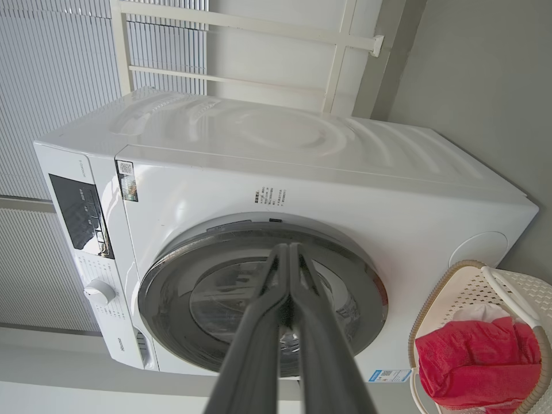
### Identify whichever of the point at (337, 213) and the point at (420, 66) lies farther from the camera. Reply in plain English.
Ranking the point at (337, 213) and the point at (420, 66) by depth, the farther comes out as the point at (420, 66).

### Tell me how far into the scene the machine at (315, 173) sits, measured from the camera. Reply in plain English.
The machine at (315, 173) is at a depth of 46 cm.

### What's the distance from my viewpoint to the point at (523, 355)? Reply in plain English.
The camera is separated from the point at (523, 355) by 44 cm.

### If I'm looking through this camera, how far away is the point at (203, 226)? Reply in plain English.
Seen from the camera, the point at (203, 226) lies at a depth of 47 cm.

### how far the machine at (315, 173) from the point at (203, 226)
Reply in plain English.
Going straight from the machine at (315, 173) to the point at (203, 226) covers 20 cm.

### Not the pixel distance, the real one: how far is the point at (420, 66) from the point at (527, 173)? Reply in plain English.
Straight-line distance, the point at (420, 66) to the point at (527, 173): 65 cm.

